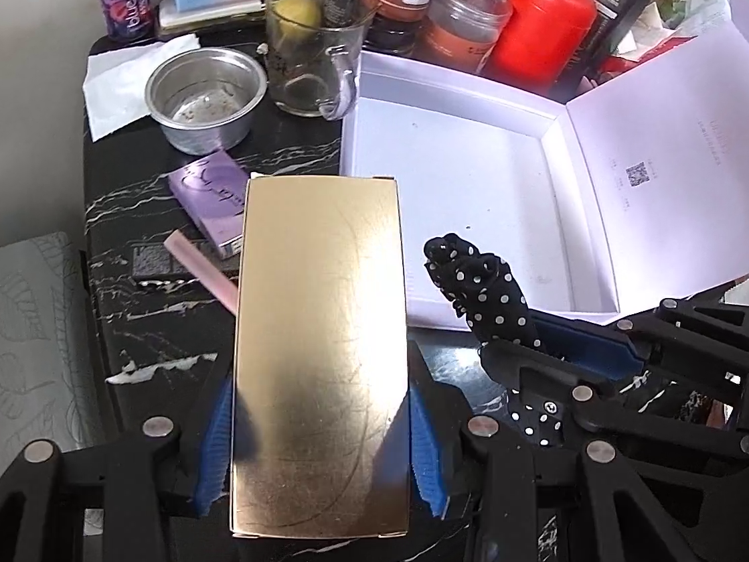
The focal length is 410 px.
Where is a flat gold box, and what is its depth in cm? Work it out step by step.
Location: (321, 324)
Edge pixels: (234, 357), (406, 357)
Size in pixels = 406 - 234 = 172 px
Actual size: about 4.3 cm
Depth = focal length * actual size / size in pixels = 410 * 4.3 / 172 = 10.2 cm
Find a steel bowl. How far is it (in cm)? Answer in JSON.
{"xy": [207, 96], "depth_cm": 35.4}
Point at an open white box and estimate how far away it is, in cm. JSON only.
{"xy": [452, 163], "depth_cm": 35.7}
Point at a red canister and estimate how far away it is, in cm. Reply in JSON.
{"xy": [545, 23], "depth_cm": 31.6}
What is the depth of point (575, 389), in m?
0.104
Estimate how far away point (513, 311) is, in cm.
14.3
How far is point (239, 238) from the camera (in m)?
0.266
